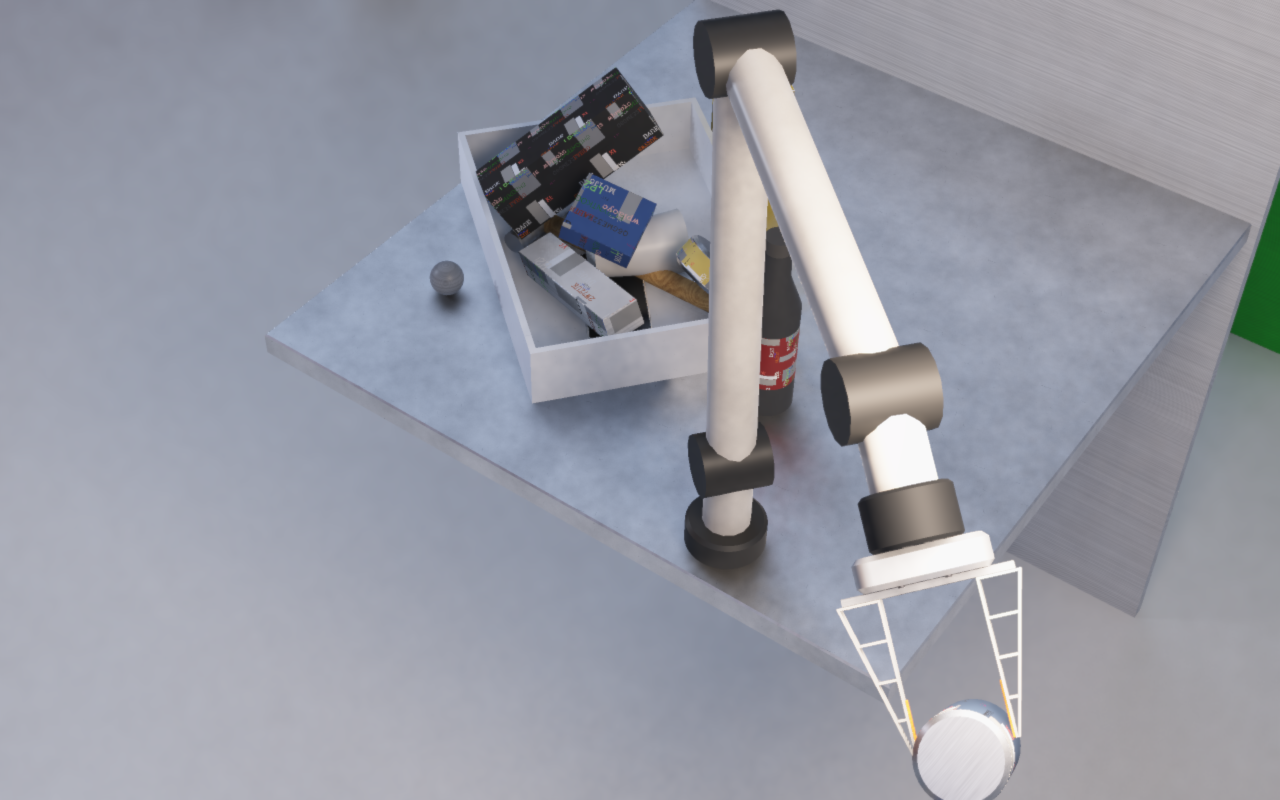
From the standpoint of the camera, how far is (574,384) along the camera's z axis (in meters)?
2.074

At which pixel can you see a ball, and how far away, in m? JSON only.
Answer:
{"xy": [446, 277], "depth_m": 2.171}

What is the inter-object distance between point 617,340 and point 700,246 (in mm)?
152

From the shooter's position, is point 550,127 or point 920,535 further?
point 550,127

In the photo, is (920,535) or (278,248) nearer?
(920,535)

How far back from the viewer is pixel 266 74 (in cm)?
379.2

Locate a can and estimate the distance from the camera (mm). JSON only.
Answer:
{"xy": [966, 752], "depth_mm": 1265}

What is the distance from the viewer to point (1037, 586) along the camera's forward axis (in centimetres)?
289.0

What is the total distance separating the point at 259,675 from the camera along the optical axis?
2.750 metres

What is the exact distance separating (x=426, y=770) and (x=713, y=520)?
0.925m

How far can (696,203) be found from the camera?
2.320 meters

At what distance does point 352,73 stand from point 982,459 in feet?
6.991

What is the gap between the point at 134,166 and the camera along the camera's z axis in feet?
11.738

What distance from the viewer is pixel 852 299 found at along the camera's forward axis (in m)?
1.382

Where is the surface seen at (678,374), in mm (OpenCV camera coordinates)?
(43, -28, 2106)

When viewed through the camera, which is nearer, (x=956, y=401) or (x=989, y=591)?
(x=956, y=401)

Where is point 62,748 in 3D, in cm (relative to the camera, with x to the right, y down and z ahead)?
(-81.0, 48.9, 265.6)

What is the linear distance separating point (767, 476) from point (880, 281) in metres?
0.471

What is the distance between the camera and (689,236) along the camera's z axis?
2.276m
